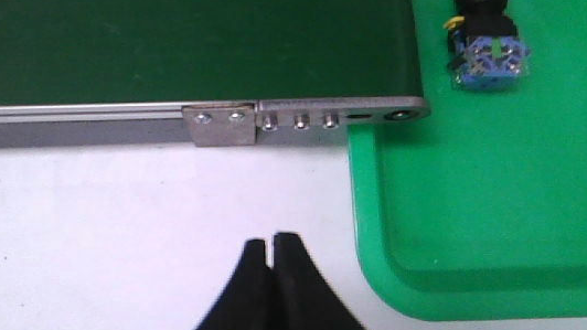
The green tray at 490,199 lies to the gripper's right.
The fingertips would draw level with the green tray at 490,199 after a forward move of 163 mm.
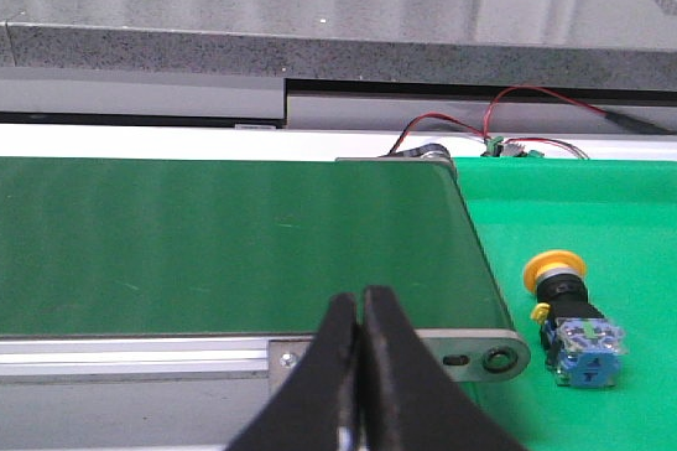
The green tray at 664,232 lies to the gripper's right.
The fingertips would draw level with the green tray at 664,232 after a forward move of 282 mm.
